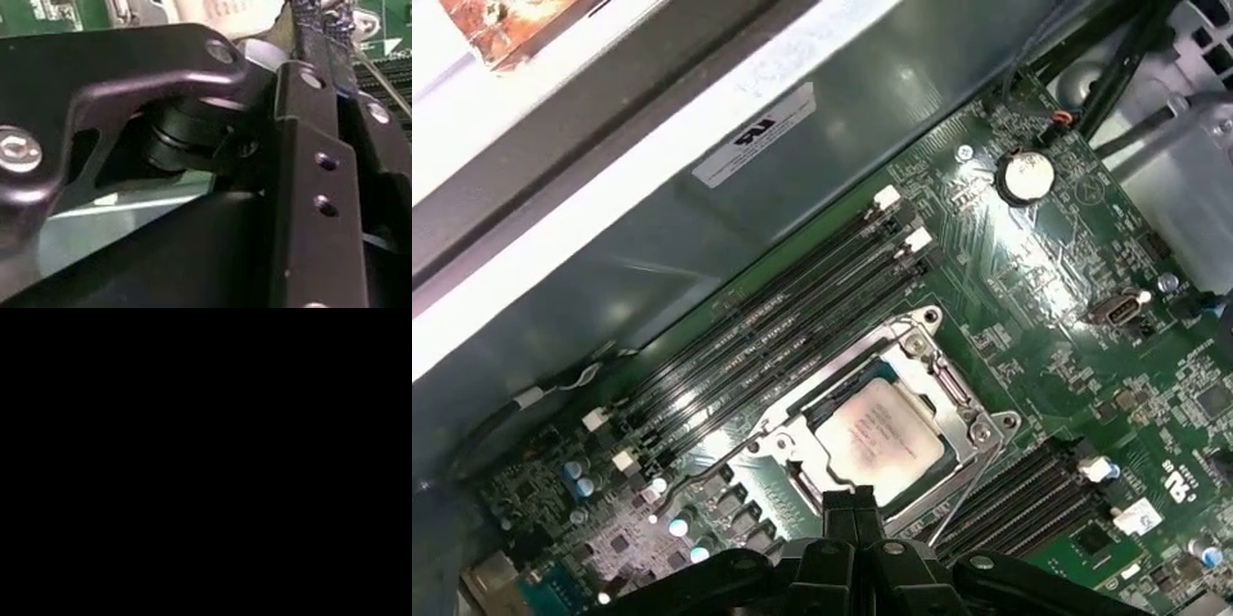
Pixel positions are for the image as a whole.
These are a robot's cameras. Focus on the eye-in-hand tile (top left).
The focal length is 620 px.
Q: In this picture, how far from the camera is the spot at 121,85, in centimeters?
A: 9.1 cm
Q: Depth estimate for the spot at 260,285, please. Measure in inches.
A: 2.8 in
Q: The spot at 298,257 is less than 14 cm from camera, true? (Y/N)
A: Y
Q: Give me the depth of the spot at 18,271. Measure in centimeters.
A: 7.2 cm
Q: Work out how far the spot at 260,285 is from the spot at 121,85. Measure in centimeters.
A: 3.7 cm
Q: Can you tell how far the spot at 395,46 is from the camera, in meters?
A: 0.218 m
